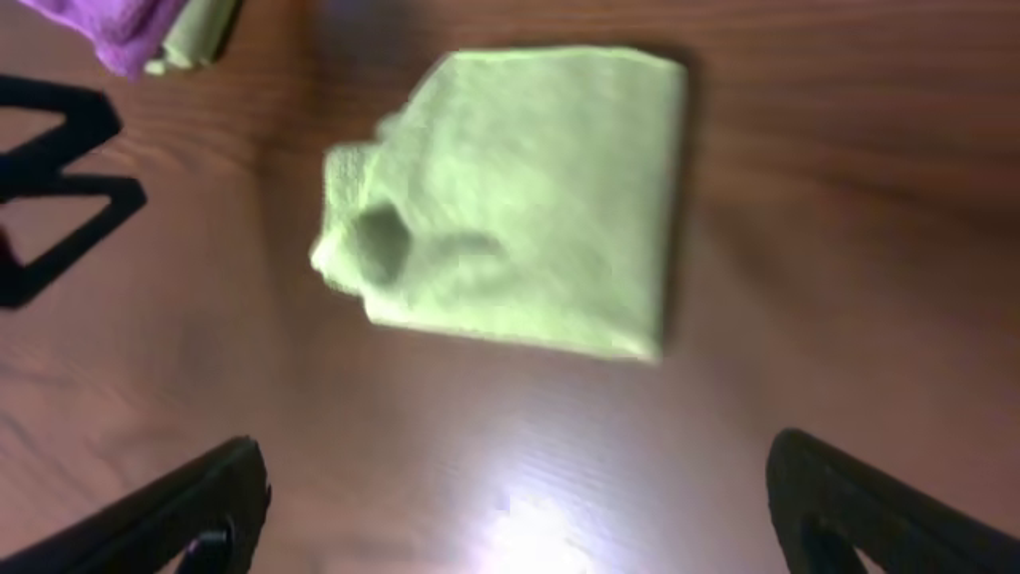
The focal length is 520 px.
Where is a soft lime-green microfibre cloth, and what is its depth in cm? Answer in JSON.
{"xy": [494, 239], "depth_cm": 21.8}
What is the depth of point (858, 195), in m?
0.19
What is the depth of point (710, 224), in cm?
21.6
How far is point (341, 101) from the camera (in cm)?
31.6
